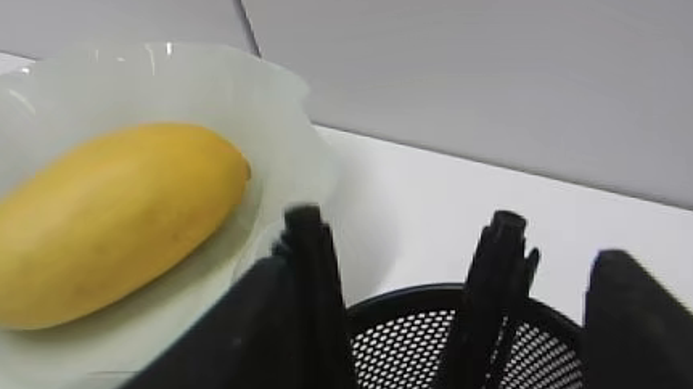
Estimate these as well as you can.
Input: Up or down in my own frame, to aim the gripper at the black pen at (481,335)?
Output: The gripper should go down.
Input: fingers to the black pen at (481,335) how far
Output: The black pen at (481,335) is 0.044 m away.
